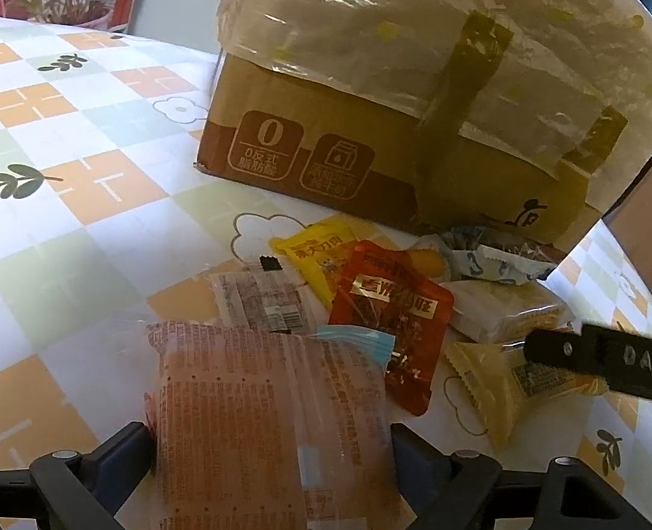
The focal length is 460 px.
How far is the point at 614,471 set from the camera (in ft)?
0.819

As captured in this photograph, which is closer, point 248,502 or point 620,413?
point 248,502

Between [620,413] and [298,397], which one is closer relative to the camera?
[298,397]

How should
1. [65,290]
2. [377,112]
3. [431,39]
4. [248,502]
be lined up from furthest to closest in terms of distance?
1. [377,112]
2. [431,39]
3. [65,290]
4. [248,502]

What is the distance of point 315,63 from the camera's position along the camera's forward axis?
0.732 ft

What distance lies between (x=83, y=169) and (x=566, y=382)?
12.29 inches

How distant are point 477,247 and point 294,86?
14.3 cm

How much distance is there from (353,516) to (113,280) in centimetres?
14.8

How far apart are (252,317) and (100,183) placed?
120 mm

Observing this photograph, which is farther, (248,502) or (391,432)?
(391,432)

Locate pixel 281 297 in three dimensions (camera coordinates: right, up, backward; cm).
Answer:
(-2.2, -1.6, -22.5)

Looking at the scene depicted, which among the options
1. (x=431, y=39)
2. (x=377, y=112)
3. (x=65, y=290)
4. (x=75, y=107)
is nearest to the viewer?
(x=65, y=290)

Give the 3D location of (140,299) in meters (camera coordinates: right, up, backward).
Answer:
(-0.083, -0.014, -0.193)

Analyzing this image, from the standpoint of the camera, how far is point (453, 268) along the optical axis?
0.288 m

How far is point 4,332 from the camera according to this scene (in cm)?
15.2

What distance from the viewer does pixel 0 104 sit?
24.7cm

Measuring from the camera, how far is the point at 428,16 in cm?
20.6

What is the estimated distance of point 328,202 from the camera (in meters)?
0.293

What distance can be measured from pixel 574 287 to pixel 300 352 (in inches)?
13.76

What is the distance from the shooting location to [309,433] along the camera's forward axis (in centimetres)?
12.6

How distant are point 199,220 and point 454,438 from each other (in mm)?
178

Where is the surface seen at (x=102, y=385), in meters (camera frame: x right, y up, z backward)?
(-0.087, -0.046, -0.158)

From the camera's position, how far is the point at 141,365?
17.2 centimetres
